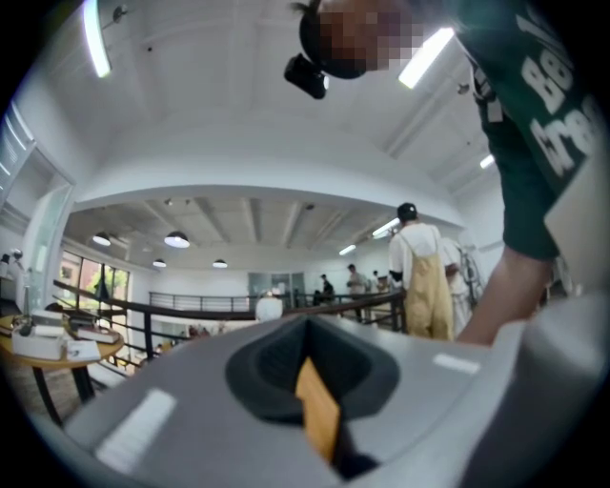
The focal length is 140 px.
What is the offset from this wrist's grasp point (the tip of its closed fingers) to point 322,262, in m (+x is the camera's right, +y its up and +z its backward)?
(0.727, -0.792, -6.360)

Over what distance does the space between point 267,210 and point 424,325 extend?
433.4 cm

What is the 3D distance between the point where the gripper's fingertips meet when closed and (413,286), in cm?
108.6

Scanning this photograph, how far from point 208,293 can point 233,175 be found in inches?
220.19

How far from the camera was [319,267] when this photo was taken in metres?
6.407

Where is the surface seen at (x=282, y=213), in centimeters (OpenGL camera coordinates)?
(-76.2, 96.3, -449.6)

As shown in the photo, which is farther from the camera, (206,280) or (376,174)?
(206,280)

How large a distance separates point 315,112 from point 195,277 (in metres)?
6.678

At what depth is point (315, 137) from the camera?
6.111ft

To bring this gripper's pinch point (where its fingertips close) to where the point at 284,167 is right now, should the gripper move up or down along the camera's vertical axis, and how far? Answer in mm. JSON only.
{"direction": "up", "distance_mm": 926}

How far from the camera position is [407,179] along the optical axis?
88.68 inches

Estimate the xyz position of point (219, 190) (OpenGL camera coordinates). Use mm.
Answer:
(-891, 555, -1297)

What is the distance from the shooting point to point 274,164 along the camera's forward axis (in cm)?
148.4

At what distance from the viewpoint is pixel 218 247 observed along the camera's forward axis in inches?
221.98

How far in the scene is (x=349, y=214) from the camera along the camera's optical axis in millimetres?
4406

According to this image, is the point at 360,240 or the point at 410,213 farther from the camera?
the point at 360,240

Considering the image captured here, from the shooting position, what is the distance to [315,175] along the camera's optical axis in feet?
5.189

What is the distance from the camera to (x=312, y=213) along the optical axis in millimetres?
4423

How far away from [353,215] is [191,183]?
4297 mm

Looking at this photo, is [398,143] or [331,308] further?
[398,143]

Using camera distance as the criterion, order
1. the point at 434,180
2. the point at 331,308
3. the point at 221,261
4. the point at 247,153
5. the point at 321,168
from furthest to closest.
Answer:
the point at 221,261 → the point at 434,180 → the point at 321,168 → the point at 247,153 → the point at 331,308

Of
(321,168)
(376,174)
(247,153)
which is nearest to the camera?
(247,153)

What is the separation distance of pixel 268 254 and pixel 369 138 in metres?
5.418

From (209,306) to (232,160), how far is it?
19.215ft

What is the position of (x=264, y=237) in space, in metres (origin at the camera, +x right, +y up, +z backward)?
(-1.813, 0.271, -6.062)

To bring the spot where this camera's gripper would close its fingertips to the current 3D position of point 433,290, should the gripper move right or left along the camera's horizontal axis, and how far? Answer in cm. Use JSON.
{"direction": "right", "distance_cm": 79.7}

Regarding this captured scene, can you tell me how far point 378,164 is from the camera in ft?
6.875
